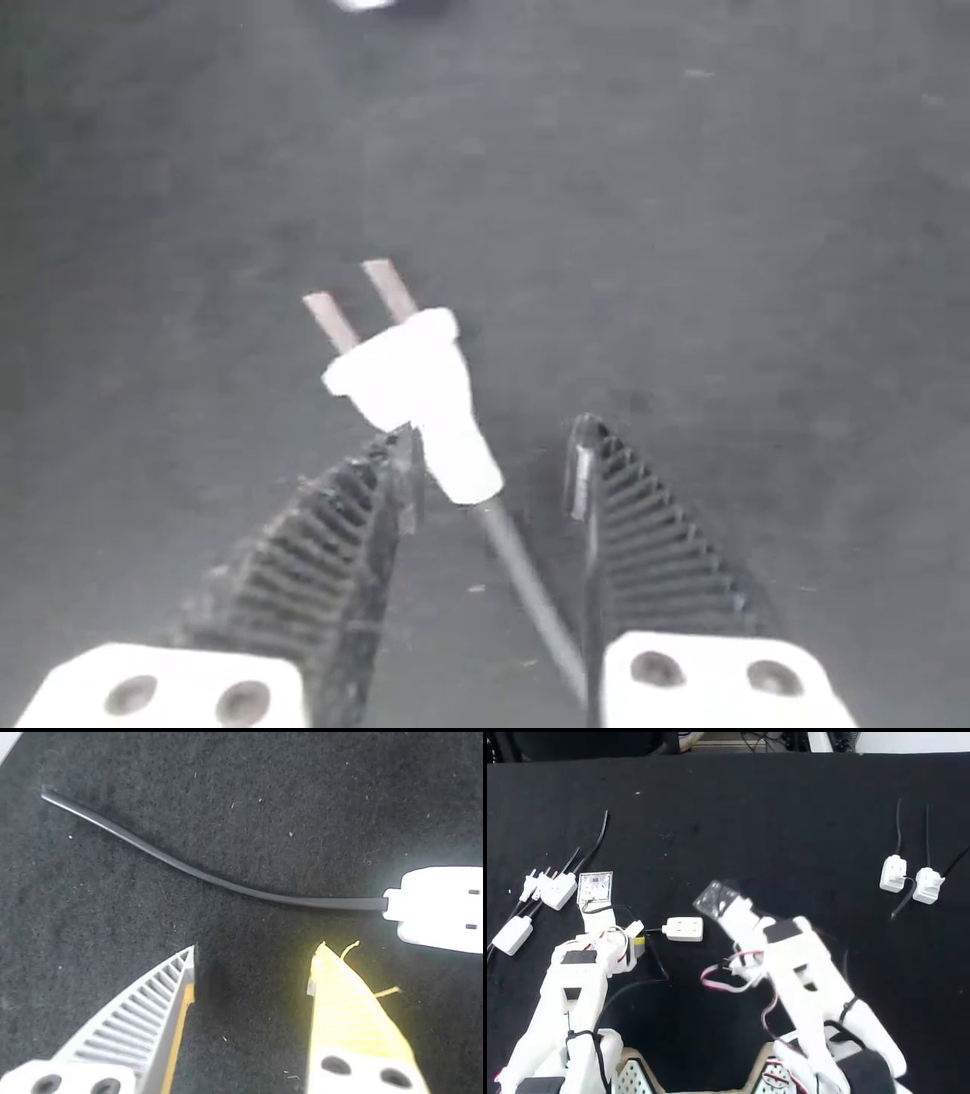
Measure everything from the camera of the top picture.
Question: How far is the white two-prong plug near (412, 391) from me, looking through this camera?
Answer: 13.5 centimeters

Question: From where the camera stands, is point (553, 546) or point (128, 122) closer?
Answer: point (128, 122)

Question: Estimate the distance between the camera and point (27, 512).
Answer: 14.2 centimeters

